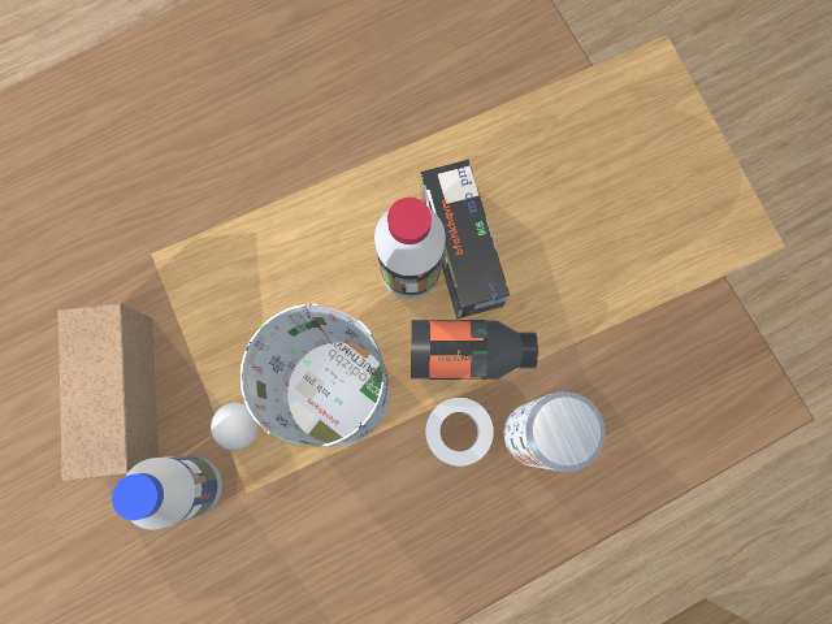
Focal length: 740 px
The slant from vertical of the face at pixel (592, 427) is 89 deg.
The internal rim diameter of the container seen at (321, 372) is 8.9 centimeters.
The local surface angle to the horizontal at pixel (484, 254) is 0 deg.
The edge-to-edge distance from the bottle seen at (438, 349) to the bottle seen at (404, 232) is 2.3 centimeters.
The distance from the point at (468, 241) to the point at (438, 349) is 9.1 centimeters.
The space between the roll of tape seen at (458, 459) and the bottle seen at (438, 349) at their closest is 1.5 centimeters.
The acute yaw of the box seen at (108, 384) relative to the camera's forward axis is 7 deg.
